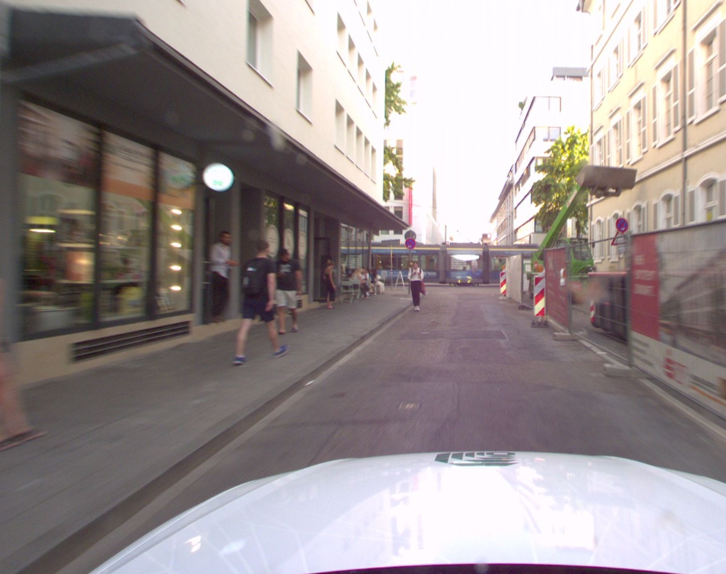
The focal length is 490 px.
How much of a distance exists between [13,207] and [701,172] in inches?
584

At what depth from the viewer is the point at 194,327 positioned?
968 cm

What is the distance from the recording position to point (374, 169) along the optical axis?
2528 centimetres

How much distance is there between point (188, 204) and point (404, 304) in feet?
34.3

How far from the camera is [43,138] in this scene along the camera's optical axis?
640 centimetres

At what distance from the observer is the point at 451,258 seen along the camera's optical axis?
126ft

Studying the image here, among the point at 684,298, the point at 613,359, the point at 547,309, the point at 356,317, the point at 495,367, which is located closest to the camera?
the point at 684,298

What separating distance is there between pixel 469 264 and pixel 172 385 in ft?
111

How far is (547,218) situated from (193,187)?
38382mm

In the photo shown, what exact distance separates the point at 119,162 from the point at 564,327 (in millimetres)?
9440

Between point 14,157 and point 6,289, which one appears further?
point 14,157

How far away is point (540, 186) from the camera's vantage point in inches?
1586

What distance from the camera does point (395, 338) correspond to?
34.3ft

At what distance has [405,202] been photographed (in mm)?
49635

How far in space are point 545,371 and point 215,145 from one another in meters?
7.45

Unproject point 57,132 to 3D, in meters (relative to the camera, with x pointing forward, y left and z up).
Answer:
(6.60, 3.45, 1.81)

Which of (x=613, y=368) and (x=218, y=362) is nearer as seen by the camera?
(x=613, y=368)

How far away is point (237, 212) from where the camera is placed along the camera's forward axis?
472 inches

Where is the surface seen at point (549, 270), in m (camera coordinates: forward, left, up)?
(12.35, -5.01, 0.43)

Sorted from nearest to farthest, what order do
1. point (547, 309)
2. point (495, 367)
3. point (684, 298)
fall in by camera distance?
point (684, 298) < point (495, 367) < point (547, 309)

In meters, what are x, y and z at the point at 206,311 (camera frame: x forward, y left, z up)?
(10.13, 2.80, -0.44)

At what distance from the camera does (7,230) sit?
608 centimetres

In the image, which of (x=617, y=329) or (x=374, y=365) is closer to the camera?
(x=374, y=365)
